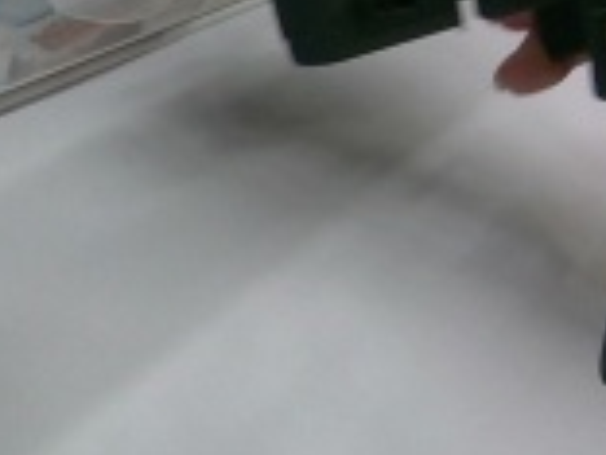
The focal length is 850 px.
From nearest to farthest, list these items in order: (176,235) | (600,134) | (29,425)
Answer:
(29,425) → (176,235) → (600,134)

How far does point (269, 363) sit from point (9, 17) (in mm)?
106

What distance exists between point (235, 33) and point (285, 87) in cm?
3.1

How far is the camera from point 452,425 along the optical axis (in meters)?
0.229

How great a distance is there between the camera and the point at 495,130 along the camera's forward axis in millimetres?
338

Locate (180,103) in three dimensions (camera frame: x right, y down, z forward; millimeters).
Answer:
(-40, -40, 268)

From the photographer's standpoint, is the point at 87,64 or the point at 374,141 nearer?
the point at 87,64

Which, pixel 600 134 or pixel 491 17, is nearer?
pixel 491 17

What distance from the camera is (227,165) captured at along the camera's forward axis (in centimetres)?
25.8

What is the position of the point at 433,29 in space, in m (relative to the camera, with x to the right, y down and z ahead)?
(0.029, -0.046, 0.203)

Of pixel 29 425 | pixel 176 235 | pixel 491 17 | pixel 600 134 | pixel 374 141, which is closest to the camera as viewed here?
pixel 29 425

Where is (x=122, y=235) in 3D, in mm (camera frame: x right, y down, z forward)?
(-48, 2, 220)

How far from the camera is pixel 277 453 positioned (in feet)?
0.652

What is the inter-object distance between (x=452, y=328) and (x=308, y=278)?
0.044m

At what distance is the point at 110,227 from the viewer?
220mm

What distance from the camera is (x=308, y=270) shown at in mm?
243

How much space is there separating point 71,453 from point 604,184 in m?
0.238

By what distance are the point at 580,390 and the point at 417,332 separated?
5.0 cm

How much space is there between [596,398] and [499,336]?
0.030 m

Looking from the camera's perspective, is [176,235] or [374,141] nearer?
[176,235]

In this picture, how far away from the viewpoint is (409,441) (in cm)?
21.8

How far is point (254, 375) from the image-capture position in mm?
210

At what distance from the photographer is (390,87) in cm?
32.7
